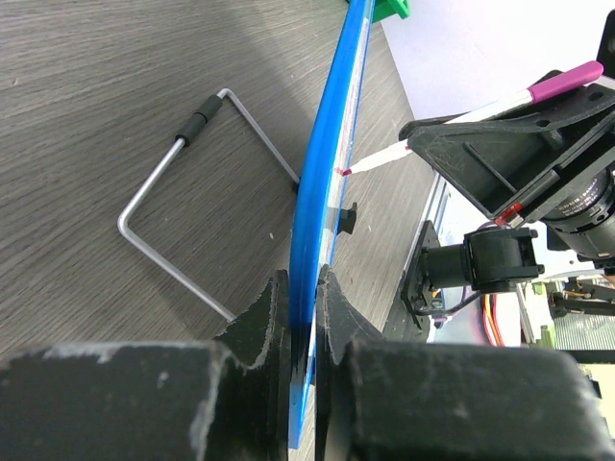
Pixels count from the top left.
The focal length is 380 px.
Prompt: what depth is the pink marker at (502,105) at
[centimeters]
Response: 24.2 centimeters

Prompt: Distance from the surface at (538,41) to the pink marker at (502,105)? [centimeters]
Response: 48.9 centimeters

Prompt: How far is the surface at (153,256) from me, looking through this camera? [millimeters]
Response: 208 millimeters

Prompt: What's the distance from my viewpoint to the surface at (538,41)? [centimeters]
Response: 60.0 centimeters

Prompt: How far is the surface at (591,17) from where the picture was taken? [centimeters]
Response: 56.4 centimeters

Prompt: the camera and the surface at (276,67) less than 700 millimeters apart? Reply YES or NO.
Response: YES

